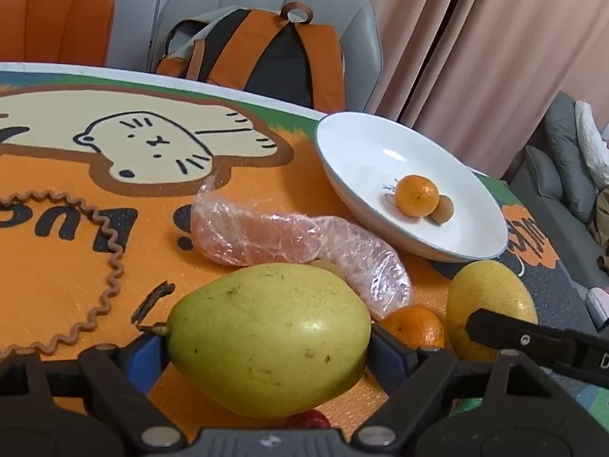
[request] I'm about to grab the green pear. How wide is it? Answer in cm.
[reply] 6.7 centimeters
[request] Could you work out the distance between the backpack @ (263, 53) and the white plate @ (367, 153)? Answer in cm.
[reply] 36.6 centimeters
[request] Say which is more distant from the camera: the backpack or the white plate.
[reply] The backpack
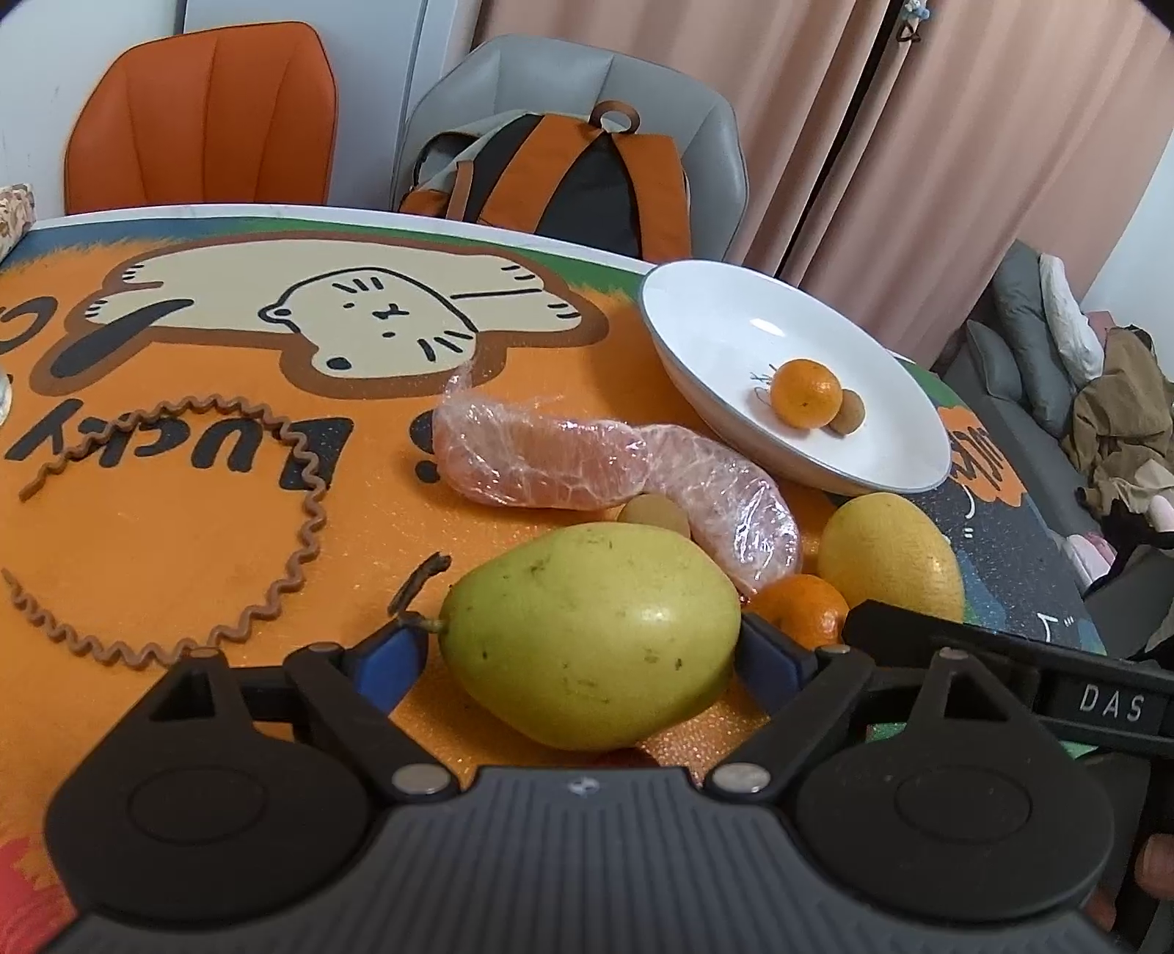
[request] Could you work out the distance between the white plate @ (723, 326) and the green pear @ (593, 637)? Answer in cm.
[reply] 27.0 centimeters
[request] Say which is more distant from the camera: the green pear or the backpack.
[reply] The backpack
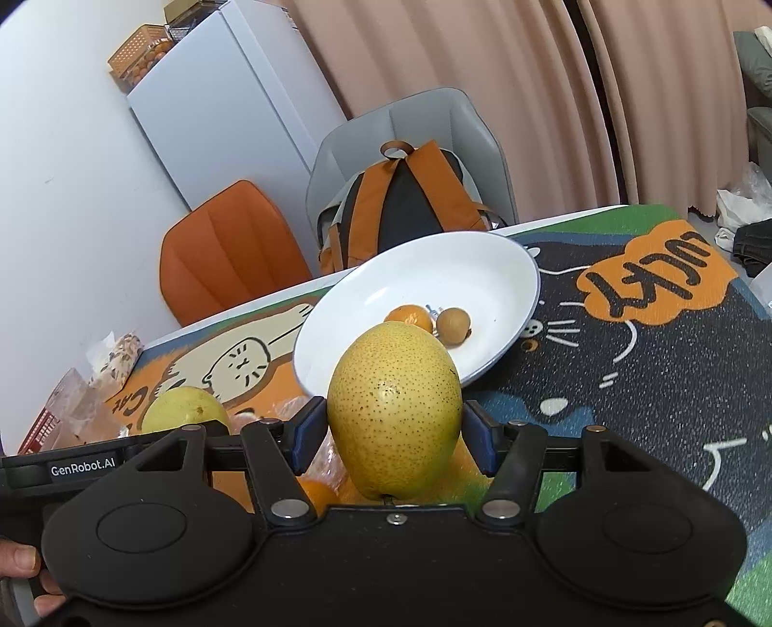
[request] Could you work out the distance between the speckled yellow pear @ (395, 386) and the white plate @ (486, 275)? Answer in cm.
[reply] 20.5 centimeters
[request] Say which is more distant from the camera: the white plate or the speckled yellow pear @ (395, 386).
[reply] The white plate
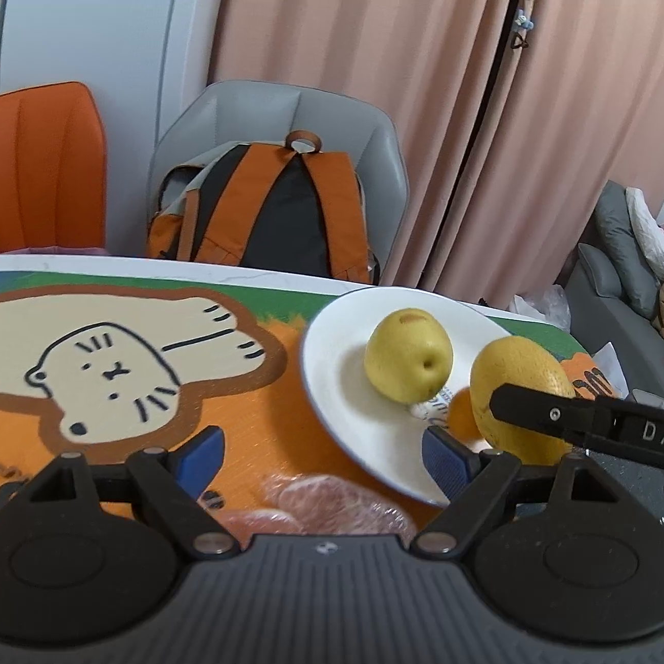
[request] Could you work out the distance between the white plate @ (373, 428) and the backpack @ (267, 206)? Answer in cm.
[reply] 42.5 centimeters
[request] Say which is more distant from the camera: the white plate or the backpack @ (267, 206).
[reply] The backpack
